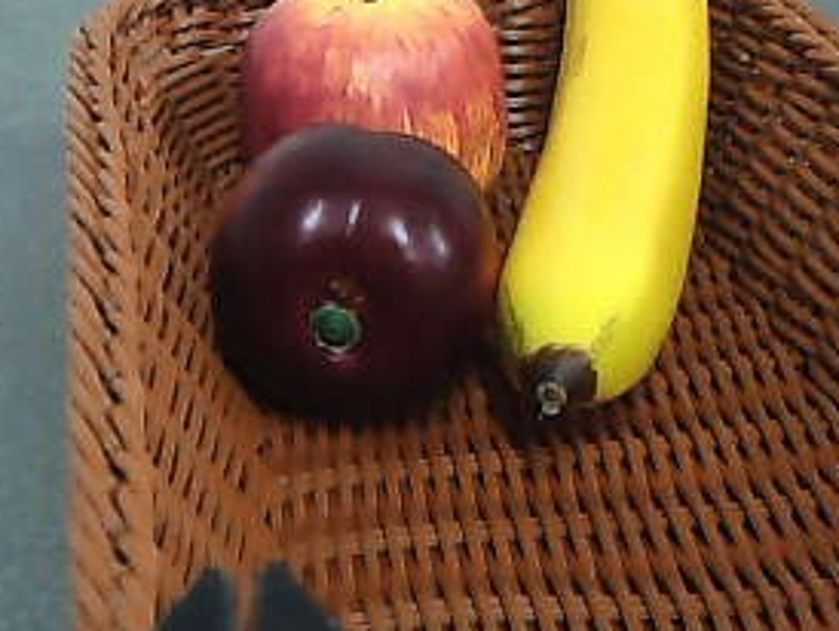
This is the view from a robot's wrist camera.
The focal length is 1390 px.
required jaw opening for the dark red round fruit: 6 centimeters
